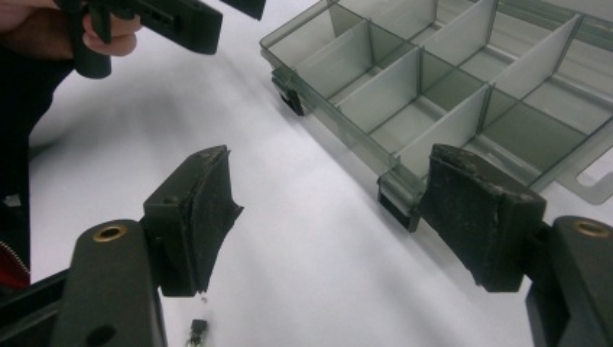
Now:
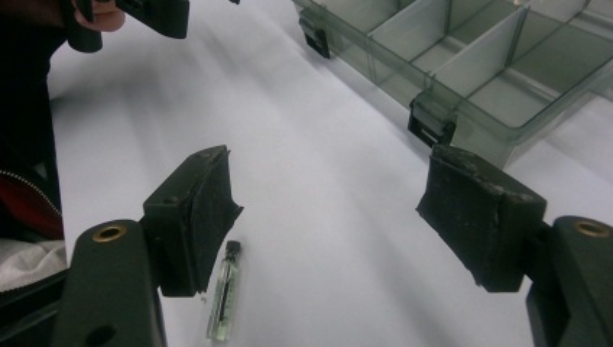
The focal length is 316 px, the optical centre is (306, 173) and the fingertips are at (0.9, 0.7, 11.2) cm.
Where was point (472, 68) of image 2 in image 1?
[443, 138]
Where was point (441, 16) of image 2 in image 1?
[413, 79]
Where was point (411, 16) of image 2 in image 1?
[380, 84]
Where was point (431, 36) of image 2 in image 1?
[404, 97]
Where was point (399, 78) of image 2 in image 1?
[367, 151]
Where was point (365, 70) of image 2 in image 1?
[336, 132]
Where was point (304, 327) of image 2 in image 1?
out of view
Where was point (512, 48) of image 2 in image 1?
[482, 116]
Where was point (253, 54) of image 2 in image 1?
[232, 105]
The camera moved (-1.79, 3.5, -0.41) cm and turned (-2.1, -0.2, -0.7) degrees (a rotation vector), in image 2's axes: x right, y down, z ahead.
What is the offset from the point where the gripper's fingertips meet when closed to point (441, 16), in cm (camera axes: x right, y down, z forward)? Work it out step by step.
In image 1: (413, 79)
Lens distortion: small
Without the rotation = (413, 79) rotated by (2.1, 0.2, 0.7) degrees = (417, 67)
Shift in y = 67 − 16 = 51 px
Pixels from centre = 67 − 173 = -106 px
Depth = (focal length × move down − pixels from centre × move ahead) ÷ shift = (316 × 3.5 − (-106) × (-0.41)) ÷ 51 = (1106 − 43.46) ÷ 51 = 1062.54 ÷ 51 = 20.8 cm
Right of the camera = (x − centre x) × depth ÷ focal length = (441 − 306) × 20.8 ÷ 316 = 8.9 cm
Down from the camera = (y − centre y) × depth ÷ focal length = (16 − 173) × 20.8 ÷ 316 = -10.3 cm
Offset = (right, down, depth) − fingertips = (8.9, -10.3, 20.8) − (0.9, 0.7, 11.2) = (8.0, -11.0, 9.6) cm
Between the fingers? no
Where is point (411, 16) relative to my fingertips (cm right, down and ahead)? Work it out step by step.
In image 1: (380, 84)
Lens distortion: small
Without the rotation = (380, 84) rotated by (2.1, 0.2, 0.7) degrees = (383, 72)
Shift in y = 72 − 16 = 56 px
Pixels from centre = 72 − 173 = -101 px
Depth = (focal length × move down − pixels from centre × move ahead) ÷ shift = (316 × 3.5 − (-101) × (-0.41)) ÷ 56 = (1106 − 41.41) ÷ 56 = 1064.59 ÷ 56 = 19.0 cm
Right of the camera = (x − centre x) × depth ÷ focal length = (411 − 306) × 19.0 ÷ 316 = 6.3 cm
Down from the camera = (y − centre y) × depth ÷ focal length = (16 − 173) × 19.0 ÷ 316 = -9.4 cm
Offset = (right, down, depth) − fingertips = (6.3, -9.4, 19.0) − (0.9, 0.7, 11.2) = (5.4, -10.1, 7.8) cm
Between the fingers? no
